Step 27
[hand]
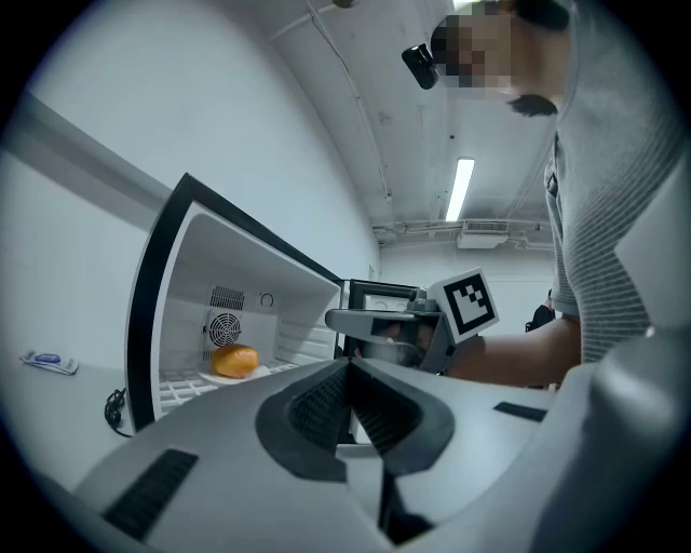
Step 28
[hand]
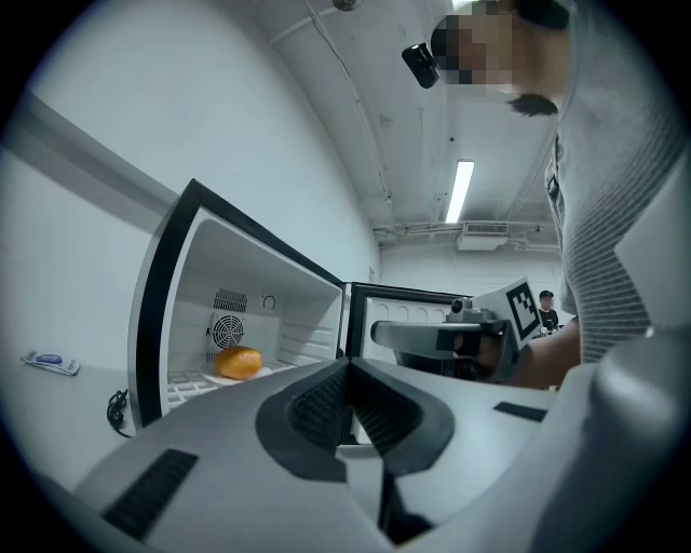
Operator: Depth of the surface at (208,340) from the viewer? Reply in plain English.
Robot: From the lens, the surface at (208,340) is about 29.1 cm away.
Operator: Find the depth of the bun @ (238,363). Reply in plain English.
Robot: The distance from the camera to the bun @ (238,363) comes out to 25.1 cm.
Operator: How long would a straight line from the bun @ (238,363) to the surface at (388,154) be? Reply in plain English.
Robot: Measured point to point, the bun @ (238,363) and the surface at (388,154) are 334.4 cm apart.
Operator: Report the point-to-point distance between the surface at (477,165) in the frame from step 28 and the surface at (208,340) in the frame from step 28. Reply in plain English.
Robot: The Euclidean distance from the surface at (477,165) in the frame from step 28 to the surface at (208,340) in the frame from step 28 measures 402.9 cm.
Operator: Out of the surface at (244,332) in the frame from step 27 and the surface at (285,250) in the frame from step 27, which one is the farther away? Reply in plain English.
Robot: Comparing the surface at (244,332) in the frame from step 27 with the surface at (285,250) in the frame from step 27, the object at greater depth is the surface at (244,332) in the frame from step 27.
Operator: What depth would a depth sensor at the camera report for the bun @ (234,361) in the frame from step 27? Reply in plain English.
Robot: The range from the camera to the bun @ (234,361) in the frame from step 27 is 24.7 cm.
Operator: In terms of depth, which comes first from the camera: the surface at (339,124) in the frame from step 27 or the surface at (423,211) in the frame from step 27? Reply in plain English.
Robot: In the comparison between the surface at (339,124) in the frame from step 27 and the surface at (423,211) in the frame from step 27, the closer to the camera is the surface at (339,124) in the frame from step 27.
